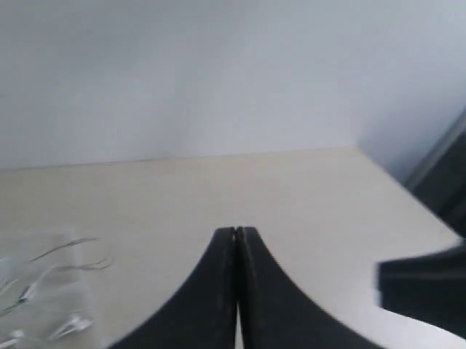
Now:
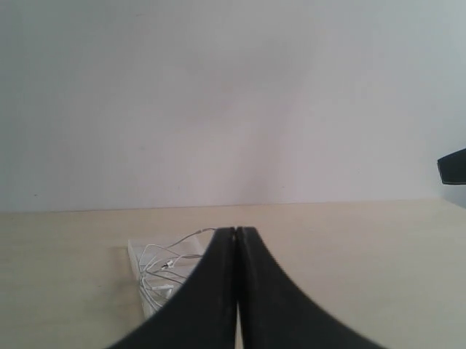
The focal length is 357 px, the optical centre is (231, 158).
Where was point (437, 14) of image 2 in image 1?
out of view
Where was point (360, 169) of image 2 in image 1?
[288, 124]
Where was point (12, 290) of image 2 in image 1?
out of view
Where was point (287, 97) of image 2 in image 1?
[220, 43]
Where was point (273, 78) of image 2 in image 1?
[203, 17]
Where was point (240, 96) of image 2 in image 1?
[156, 38]
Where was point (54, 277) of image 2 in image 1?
out of view
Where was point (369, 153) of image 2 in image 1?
[301, 108]
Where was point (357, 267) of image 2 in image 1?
hidden
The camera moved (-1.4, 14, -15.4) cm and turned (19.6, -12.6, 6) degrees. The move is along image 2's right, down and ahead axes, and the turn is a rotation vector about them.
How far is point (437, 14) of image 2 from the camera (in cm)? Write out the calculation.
Match in image 1: out of view, so can't triangulate
Depth by eye ≈ 81.9 cm
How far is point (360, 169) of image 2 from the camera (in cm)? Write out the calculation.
Match in image 1: (288, 124)
Lens distortion: small
Without the rotation = (288, 124) rotated by (-19.6, 12.6, -6) degrees = (378, 239)
Parallax in y = 239 − 169 = 70 px
Pixels from centre = 239 − 158 = 81 px
Depth = (focal length × move down − pixels from centre × move ahead) ÷ parallax = (357 × 14 − 81 × (-15.4)) ÷ 70 = (4998 − (-1247.4)) ÷ 70 = 6245.4 ÷ 70 = 89.2 cm
